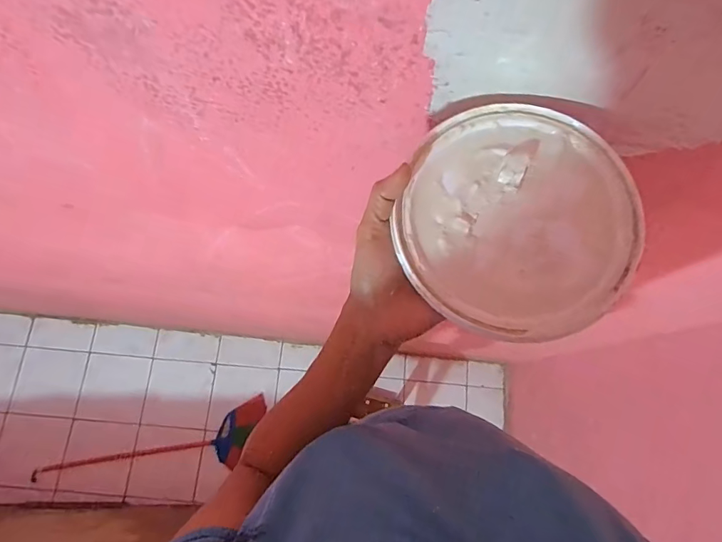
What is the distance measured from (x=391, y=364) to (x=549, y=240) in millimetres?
2028

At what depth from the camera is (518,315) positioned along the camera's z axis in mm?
310

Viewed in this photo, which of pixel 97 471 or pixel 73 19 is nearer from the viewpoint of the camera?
pixel 73 19

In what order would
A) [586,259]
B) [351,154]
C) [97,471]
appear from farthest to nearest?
1. [97,471]
2. [351,154]
3. [586,259]

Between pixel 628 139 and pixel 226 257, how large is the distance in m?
0.745

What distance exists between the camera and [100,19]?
12.70 inches

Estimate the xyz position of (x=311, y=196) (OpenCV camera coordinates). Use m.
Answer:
(-0.070, -0.105, 0.618)

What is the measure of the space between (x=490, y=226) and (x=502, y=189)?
31 mm

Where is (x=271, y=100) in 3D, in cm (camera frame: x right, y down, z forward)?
(-8.0, -15.4, 39.6)

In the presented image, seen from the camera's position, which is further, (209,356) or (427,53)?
(209,356)

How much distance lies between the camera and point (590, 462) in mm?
1510

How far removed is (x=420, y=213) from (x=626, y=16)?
0.177 m

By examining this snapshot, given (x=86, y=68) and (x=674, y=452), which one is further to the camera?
(x=674, y=452)

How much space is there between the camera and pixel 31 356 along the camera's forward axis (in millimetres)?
2235

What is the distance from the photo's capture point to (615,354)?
1430 mm

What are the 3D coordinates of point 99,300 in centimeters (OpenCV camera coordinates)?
(-97.8, 11.1, 164.2)

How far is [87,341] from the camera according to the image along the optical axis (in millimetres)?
2273

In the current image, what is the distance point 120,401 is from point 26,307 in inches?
31.41

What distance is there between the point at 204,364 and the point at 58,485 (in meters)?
0.882

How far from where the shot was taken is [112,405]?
7.307 feet

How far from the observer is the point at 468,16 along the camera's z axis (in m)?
0.287

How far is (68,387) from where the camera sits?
2238 millimetres

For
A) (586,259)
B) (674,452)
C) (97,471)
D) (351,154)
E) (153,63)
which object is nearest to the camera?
(586,259)
